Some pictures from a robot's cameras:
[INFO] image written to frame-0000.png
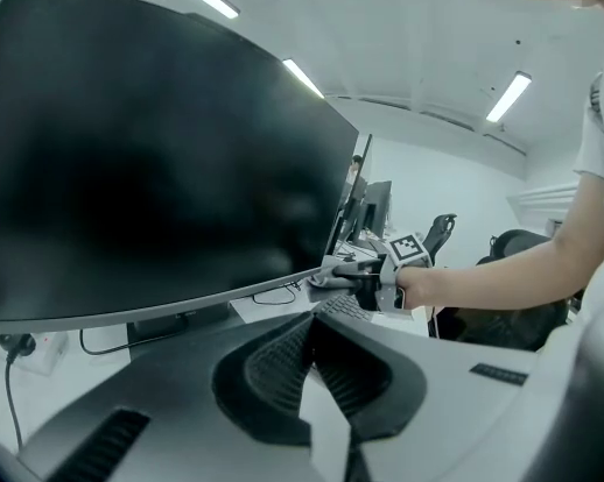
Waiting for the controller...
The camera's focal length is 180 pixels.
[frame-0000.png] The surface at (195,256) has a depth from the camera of 19.1 centimetres.
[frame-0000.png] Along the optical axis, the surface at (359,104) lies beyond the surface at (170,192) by 326.7 centimetres.
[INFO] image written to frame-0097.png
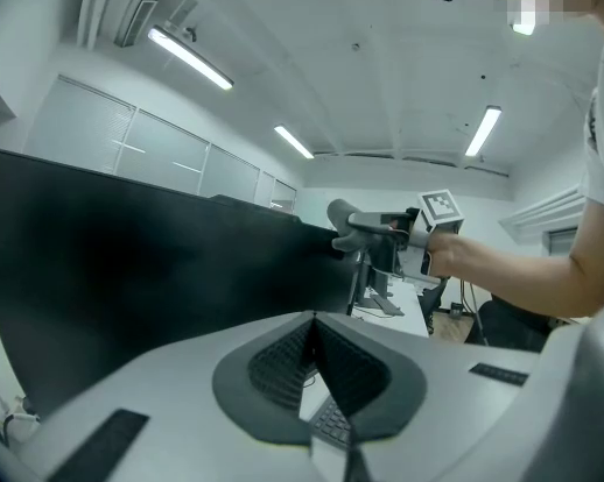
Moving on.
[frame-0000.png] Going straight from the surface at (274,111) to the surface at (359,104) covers 473.0 centimetres.
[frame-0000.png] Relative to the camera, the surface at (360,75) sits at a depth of 253.2 centimetres.
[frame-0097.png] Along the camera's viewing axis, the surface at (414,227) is 23.4 centimetres out.
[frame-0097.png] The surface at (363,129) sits 317.9 centimetres from the camera.
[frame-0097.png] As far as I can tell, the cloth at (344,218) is 31.3 centimetres from the camera.
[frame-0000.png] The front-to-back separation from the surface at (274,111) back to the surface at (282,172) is 4.9 centimetres.
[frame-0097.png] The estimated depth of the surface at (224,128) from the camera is 252.3 centimetres.
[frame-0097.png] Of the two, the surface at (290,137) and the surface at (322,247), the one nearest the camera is the surface at (322,247).
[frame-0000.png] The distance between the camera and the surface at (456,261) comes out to 299.7 centimetres.
